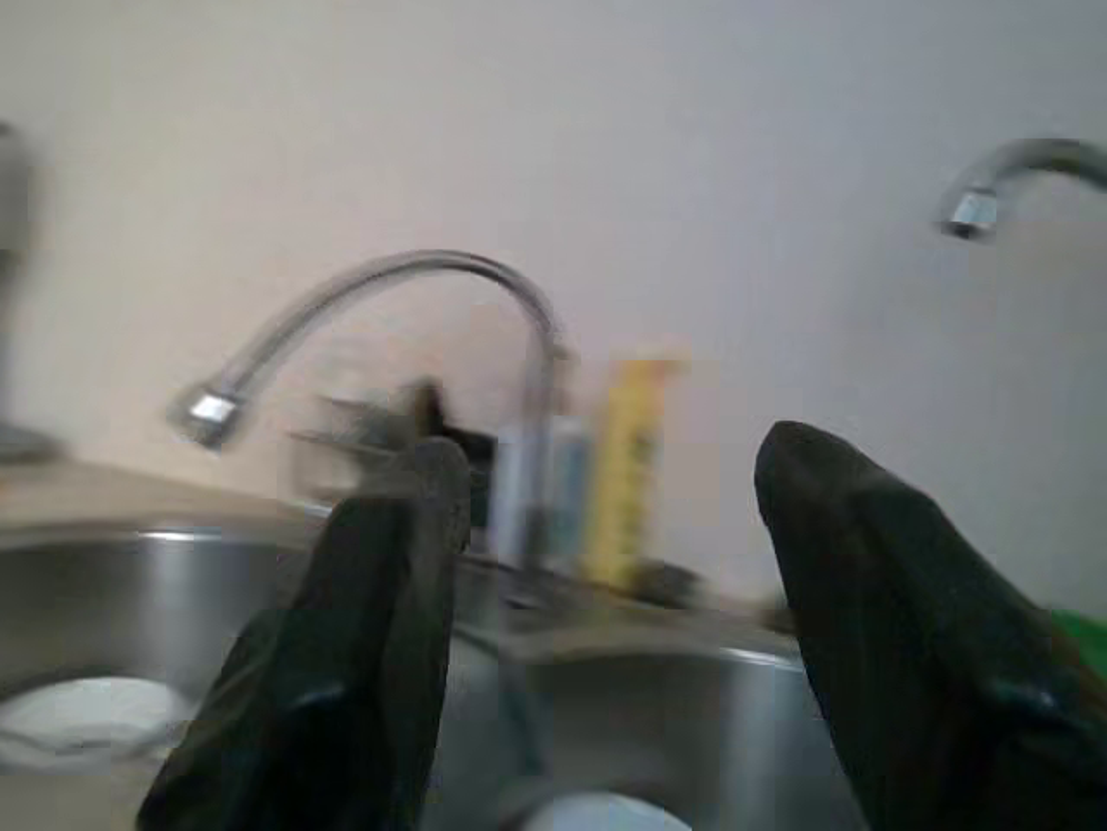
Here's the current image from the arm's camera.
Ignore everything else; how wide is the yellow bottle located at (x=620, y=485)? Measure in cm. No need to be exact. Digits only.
5
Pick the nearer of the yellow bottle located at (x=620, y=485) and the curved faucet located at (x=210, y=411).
curved faucet
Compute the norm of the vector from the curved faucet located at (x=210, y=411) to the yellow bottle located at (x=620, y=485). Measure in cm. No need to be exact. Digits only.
30
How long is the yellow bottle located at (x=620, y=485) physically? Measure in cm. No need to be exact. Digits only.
18
